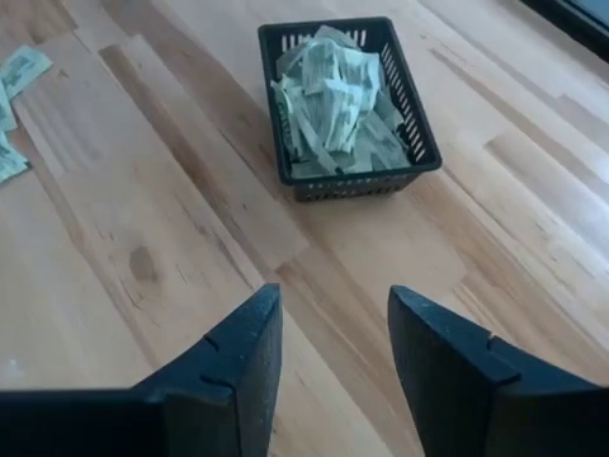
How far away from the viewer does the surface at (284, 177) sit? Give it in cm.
28 centimetres or so.

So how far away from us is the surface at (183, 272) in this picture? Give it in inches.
Roughly 12 inches.

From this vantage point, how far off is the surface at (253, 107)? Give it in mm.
It's roughly 367 millimetres from the lens.

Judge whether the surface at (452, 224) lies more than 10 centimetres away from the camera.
yes

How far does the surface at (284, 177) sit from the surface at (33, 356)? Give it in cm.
That's roughly 20 centimetres.

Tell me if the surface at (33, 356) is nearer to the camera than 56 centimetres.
yes

